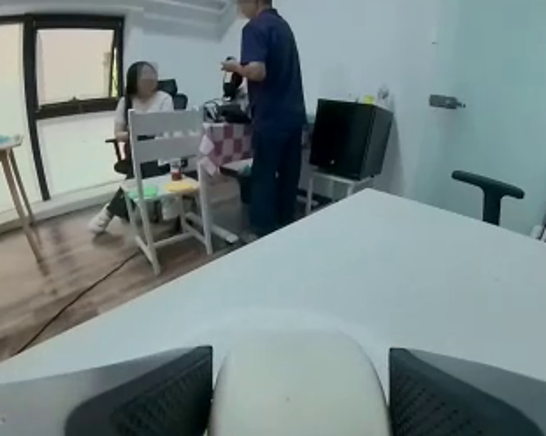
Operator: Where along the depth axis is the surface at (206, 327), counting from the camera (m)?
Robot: 0.16 m
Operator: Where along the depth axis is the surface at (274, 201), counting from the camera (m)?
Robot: 1.62 m
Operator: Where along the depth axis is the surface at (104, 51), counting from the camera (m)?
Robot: 2.27 m
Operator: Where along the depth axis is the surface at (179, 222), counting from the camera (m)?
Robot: 2.01 m
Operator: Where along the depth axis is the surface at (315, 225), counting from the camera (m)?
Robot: 0.29 m
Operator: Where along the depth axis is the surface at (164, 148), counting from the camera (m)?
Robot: 1.23 m
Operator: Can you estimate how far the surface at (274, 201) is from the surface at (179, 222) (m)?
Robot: 0.84 m
